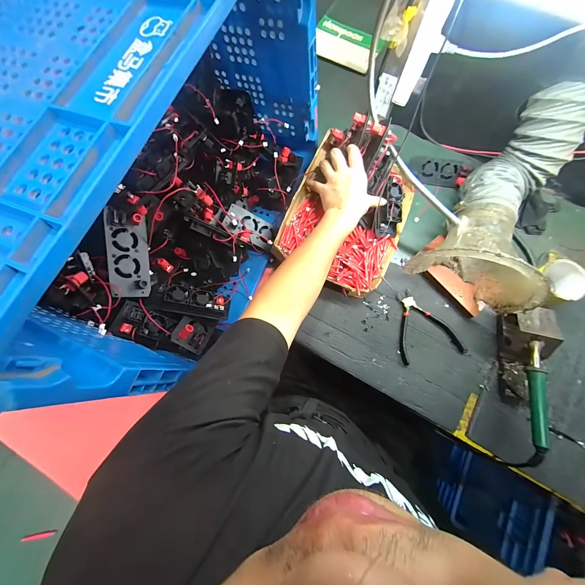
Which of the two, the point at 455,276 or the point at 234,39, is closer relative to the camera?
the point at 234,39

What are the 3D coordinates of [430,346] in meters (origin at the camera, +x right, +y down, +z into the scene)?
(0.275, 0.107, 0.524)

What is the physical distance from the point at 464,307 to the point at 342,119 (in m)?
0.57

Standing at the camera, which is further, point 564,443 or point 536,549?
point 536,549

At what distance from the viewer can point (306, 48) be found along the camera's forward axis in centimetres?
41.5

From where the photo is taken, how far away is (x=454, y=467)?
0.86 metres

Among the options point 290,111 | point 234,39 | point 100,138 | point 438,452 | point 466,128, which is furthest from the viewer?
point 438,452

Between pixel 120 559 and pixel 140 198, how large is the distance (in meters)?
0.41

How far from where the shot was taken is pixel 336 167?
48.5cm

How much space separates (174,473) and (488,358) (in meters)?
0.58

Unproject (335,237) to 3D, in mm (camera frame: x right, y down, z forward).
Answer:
(71, -90, 431)

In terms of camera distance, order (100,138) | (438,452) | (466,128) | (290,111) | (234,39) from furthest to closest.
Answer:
(438,452) > (466,128) > (290,111) > (234,39) > (100,138)

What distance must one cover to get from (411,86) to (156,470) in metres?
0.74

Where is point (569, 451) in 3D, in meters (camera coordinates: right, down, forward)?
(0.488, 0.279, 0.462)

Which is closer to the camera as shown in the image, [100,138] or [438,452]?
[100,138]

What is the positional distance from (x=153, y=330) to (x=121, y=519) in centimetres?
31.1

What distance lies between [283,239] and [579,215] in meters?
0.68

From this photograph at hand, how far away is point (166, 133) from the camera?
469 mm

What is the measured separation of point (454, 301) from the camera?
54.6 cm

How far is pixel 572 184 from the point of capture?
59.4cm

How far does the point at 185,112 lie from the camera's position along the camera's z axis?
477 millimetres

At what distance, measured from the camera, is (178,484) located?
176 mm

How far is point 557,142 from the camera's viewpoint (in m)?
0.48
